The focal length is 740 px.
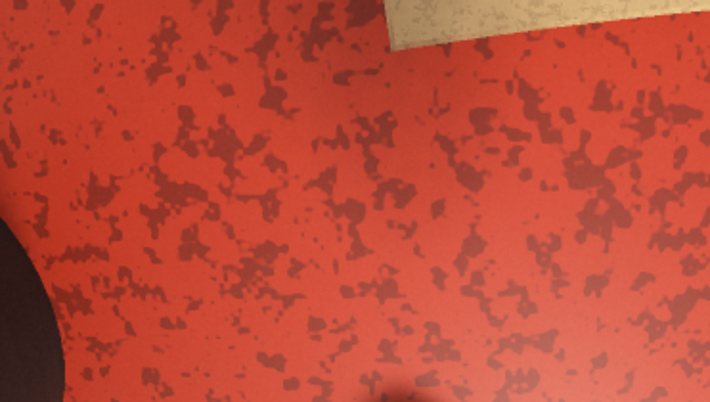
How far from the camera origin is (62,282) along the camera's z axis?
167mm

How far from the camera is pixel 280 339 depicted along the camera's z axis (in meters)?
0.16

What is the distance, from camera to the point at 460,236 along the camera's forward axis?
14.9cm

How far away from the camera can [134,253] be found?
162 millimetres
